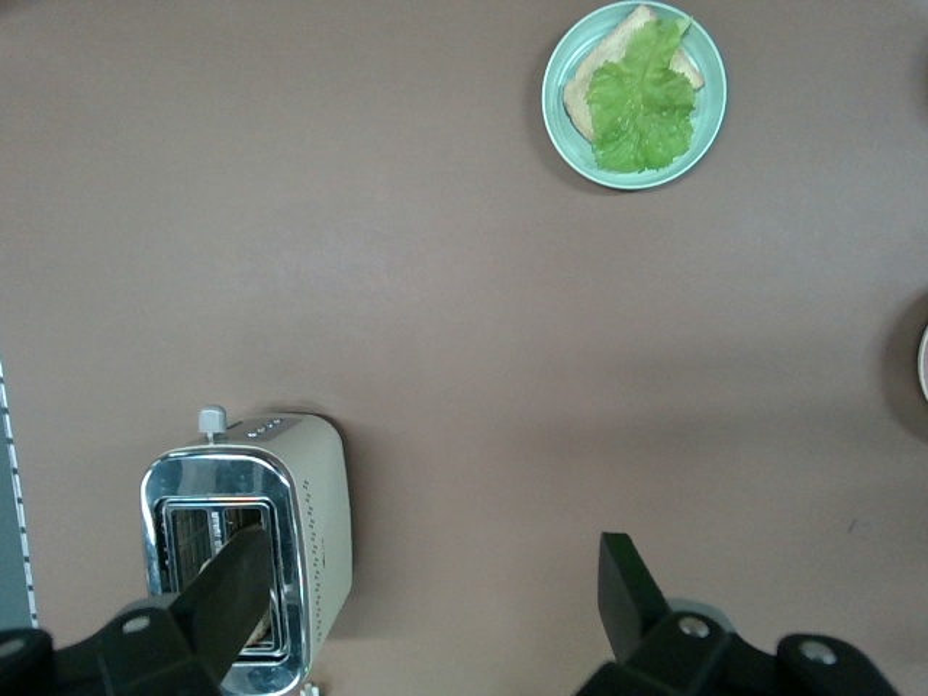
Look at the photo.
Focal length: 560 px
- Tell me if the toaster is further right than the fingers. (yes/no)
= no
